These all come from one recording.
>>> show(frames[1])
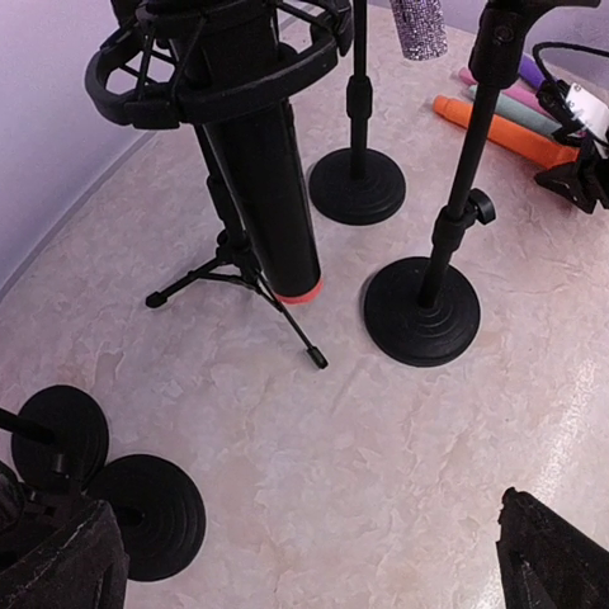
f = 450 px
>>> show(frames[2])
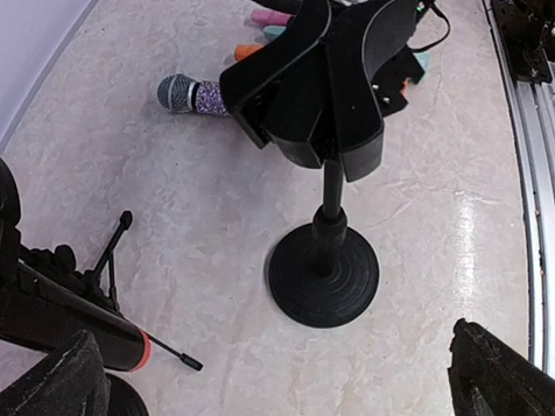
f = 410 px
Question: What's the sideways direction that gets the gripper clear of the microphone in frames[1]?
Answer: left

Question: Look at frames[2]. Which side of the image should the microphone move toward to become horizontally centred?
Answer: right

